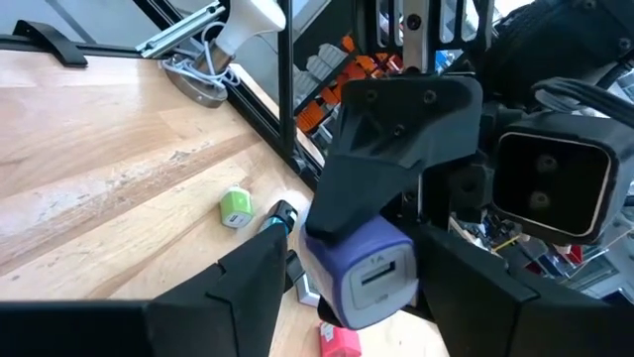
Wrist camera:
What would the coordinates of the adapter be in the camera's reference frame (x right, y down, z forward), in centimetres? (-8.8, 2.8, 34.4)
